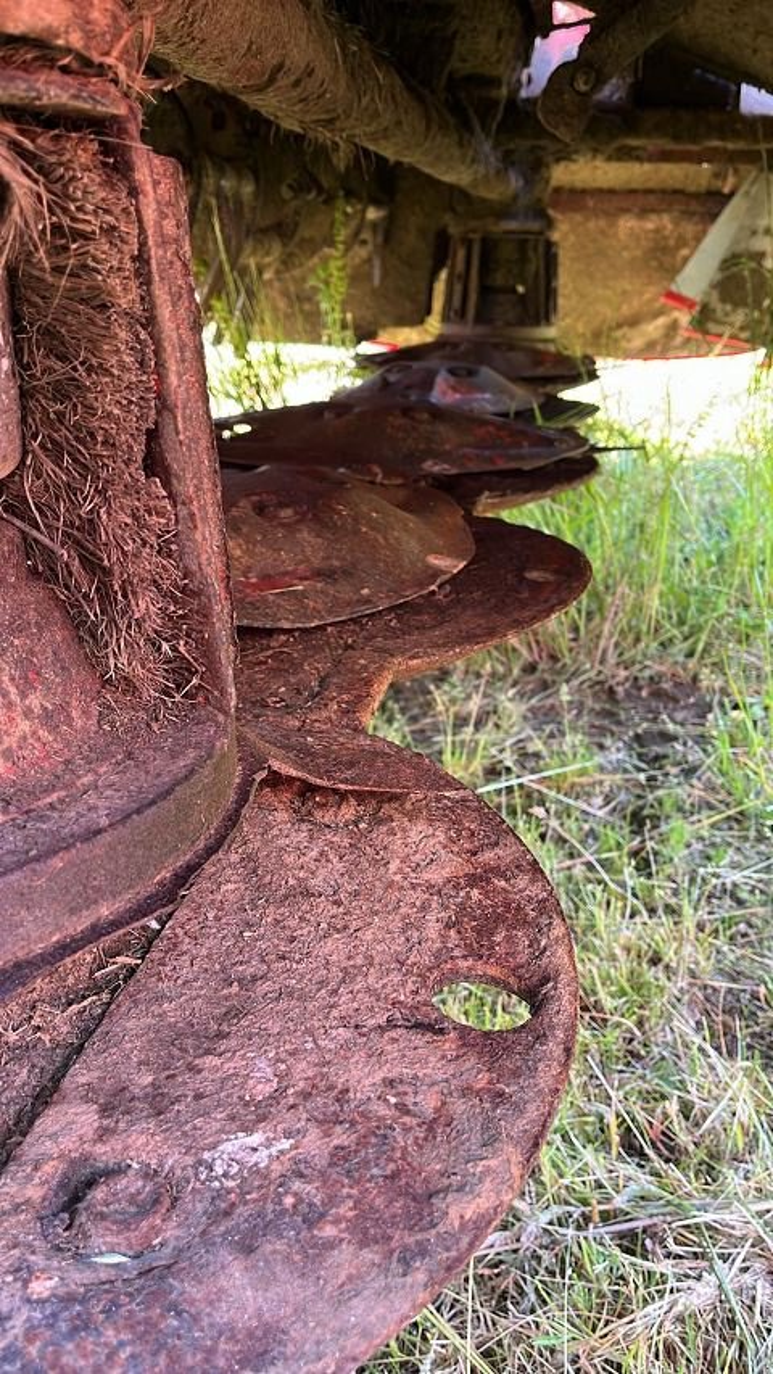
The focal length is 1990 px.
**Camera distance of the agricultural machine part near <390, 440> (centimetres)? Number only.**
216.7

